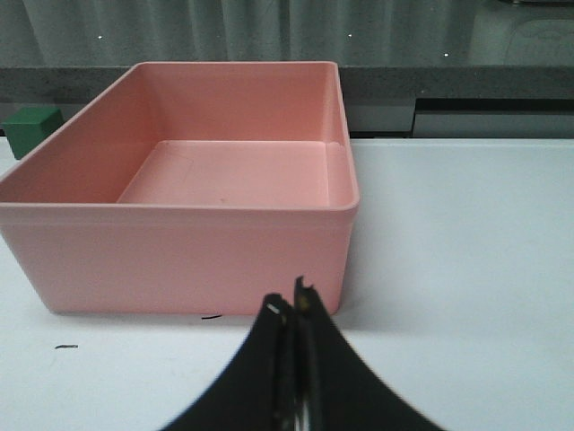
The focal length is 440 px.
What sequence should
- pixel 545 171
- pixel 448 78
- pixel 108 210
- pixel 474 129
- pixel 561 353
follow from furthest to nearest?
pixel 474 129
pixel 448 78
pixel 545 171
pixel 561 353
pixel 108 210

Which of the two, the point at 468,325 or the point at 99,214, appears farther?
the point at 468,325

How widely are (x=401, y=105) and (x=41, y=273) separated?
444 mm

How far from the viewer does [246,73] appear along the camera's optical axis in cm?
52.3

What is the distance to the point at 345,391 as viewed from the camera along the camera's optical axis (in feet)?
0.23

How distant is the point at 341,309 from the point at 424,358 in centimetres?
6.6

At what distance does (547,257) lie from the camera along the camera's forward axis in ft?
1.24

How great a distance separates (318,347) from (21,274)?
35.6 cm

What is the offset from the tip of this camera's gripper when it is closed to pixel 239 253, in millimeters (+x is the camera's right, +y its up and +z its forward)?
(-31, 1, 168)

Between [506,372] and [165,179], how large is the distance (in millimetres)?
367

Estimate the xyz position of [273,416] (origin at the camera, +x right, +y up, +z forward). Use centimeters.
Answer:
(-0.2, -3.1, 6.4)

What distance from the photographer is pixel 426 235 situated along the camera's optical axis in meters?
0.40

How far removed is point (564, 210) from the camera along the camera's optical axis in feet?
1.42

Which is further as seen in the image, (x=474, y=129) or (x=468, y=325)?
(x=474, y=129)

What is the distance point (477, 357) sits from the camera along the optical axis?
0.29 meters

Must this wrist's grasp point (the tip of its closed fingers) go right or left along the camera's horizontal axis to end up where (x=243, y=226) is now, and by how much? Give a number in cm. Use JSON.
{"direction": "left", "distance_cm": 2.8}

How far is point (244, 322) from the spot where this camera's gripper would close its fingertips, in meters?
0.21

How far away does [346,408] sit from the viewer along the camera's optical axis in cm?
6.6

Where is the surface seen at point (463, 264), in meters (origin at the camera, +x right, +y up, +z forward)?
(0.149, -0.049, 0.371)

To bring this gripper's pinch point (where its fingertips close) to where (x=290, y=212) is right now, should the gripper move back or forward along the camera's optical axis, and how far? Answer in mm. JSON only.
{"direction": "forward", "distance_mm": 146}

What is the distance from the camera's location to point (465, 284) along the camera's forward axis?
35.1 centimetres

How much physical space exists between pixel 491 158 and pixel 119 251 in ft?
1.42

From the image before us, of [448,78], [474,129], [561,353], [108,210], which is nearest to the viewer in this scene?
[108,210]

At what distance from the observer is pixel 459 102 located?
0.56 m

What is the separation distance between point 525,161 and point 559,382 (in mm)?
308

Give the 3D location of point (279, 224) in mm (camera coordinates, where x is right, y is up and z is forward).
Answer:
(-3, -12, 269)

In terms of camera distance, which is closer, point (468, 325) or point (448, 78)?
point (468, 325)
